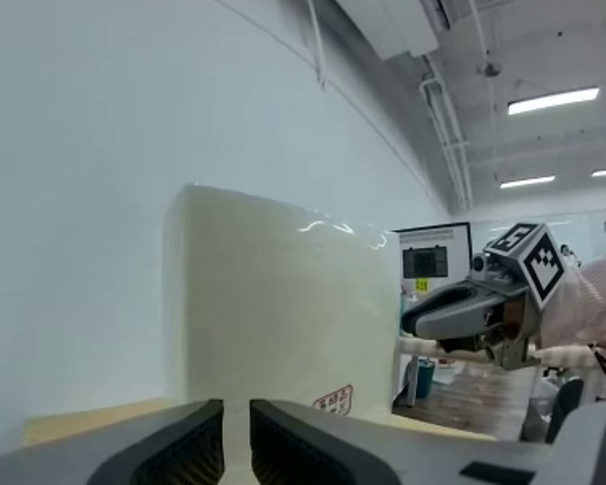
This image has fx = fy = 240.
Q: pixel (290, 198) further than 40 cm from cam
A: yes
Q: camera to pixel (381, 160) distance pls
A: I'd estimate 182.9 cm.
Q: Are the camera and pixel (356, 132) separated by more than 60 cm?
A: yes
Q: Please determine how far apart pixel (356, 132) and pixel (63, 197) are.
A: Estimated: 155.7 cm.
